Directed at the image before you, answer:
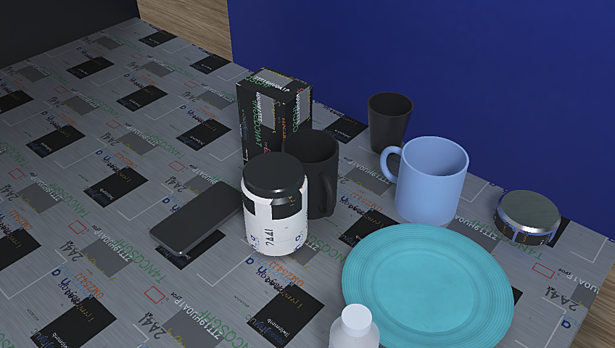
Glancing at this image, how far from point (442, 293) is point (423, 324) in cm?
5.4

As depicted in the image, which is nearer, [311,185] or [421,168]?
[311,185]

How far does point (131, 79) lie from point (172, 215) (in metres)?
0.426

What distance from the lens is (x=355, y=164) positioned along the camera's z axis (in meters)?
0.854

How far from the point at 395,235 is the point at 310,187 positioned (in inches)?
5.31

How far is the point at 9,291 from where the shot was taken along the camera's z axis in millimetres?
663

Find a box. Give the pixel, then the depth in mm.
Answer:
[271, 110], 736 mm

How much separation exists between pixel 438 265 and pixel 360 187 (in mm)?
182

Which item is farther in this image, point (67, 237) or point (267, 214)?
point (67, 237)

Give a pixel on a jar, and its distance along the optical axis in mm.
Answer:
(275, 203), 638 mm

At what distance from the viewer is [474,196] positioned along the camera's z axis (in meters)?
0.798

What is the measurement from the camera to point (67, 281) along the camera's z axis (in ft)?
2.215

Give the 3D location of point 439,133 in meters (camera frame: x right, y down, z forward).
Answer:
(0.313, -0.098, 1.241)

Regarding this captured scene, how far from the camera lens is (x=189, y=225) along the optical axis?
73.9 centimetres

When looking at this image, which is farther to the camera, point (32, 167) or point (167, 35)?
point (167, 35)

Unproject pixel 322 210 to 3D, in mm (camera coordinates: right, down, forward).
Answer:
(21, 52, 734)

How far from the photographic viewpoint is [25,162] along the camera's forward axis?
0.858 m

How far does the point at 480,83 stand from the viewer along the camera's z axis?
1101 millimetres

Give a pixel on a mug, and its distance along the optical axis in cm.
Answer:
[423,189], 70.7 cm

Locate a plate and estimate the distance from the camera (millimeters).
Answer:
(428, 288), 664 millimeters

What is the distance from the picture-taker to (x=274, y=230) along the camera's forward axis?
2.192 feet
